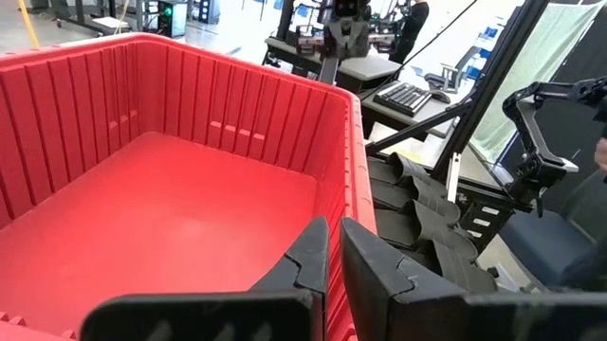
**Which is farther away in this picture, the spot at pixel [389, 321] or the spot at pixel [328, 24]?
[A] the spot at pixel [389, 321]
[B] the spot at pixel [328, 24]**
B

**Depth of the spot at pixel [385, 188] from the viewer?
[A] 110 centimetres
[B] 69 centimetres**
B

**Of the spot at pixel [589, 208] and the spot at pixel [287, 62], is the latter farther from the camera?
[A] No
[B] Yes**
A

